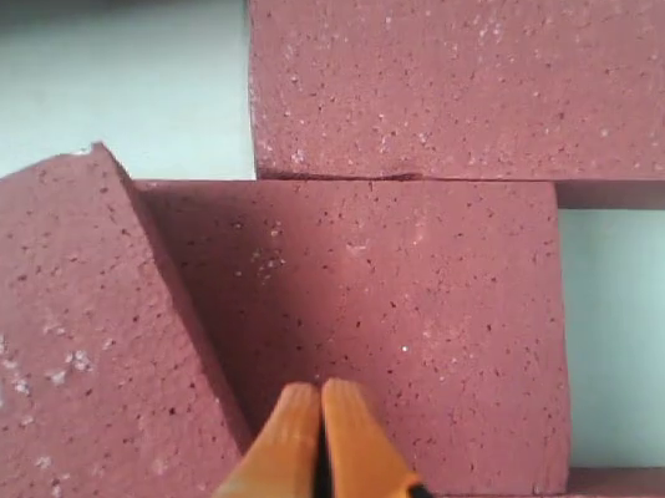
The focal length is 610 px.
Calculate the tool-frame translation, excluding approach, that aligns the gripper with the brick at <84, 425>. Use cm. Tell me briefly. It's 6.9 cm left and 3.4 cm down.
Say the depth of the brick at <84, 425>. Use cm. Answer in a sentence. The brick at <84, 425> has a depth from the camera of 17.8 cm.
